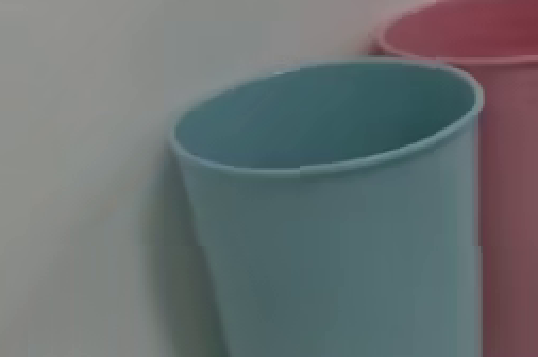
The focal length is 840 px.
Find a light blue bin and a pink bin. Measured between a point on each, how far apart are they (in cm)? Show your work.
Light blue bin: pixel (334, 292), depth ≈ 40.9 cm
Pink bin: pixel (532, 171), depth ≈ 49.7 cm
Difference in the image plane ≈ 14.2 cm
Depth difference = 49.7 - 40.9 = 8.8 cm
Straight-line distance = √(difference in the image plane² + depth difference²) = √(14.2² + 8.8²) = 16.7 cm
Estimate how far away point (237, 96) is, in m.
0.497
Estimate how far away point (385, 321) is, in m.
0.420
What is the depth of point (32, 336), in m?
0.460
